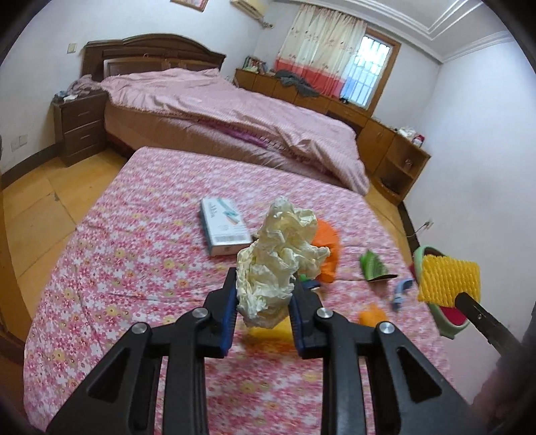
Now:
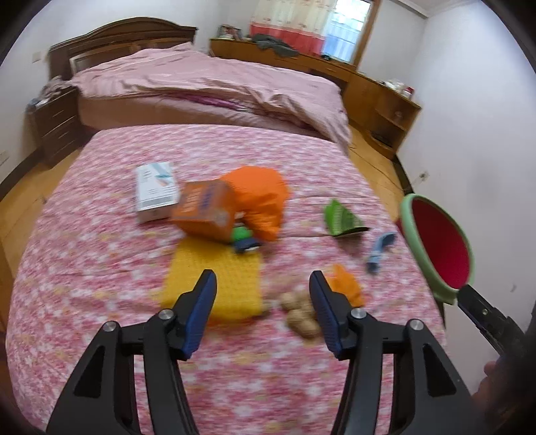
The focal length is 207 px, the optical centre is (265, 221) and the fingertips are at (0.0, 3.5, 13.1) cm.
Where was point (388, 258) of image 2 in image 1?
[406, 299]
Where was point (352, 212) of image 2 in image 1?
[381, 262]
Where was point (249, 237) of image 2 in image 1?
[312, 279]
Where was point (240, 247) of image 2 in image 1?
[306, 287]
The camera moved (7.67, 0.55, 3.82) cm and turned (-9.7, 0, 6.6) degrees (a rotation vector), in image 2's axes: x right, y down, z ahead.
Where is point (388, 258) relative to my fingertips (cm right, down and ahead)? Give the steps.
In image 1: (406, 299)
Lens distortion: too large to triangulate
Estimated depth ≈ 24.8 cm
Right of the camera ≈ 17.1 cm
Down from the camera ≈ 5.1 cm
From the fingertips = (right, down, depth) − fingertips = (17.1, 5.1, 24.8) − (0.0, 3.5, 13.1) = (17.1, 1.6, 11.7) cm
Between the fingers? no
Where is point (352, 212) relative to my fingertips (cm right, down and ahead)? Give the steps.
In image 1: (381, 262)
Lens distortion: too large to triangulate
Estimated depth ≈ 27.3 cm
Right of the camera ≈ 12.3 cm
Down from the camera ≈ -1.2 cm
From the fingertips = (right, down, depth) − fingertips = (12.3, -1.2, 27.3) − (0.0, 3.5, 13.1) = (12.3, -4.7, 14.2) cm
Between the fingers? no
